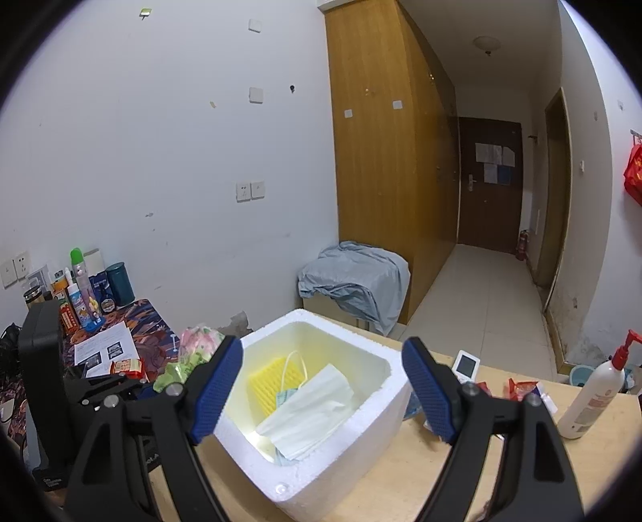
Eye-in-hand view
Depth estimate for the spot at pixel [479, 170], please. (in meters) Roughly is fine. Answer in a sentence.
The camera is 2.9 m from the spot at pixel [479, 170].
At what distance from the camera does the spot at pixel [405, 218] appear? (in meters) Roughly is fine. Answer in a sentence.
It's roughly 1.5 m from the lens.
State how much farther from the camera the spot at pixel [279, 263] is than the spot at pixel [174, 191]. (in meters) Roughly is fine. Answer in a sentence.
I'd say 0.6 m.
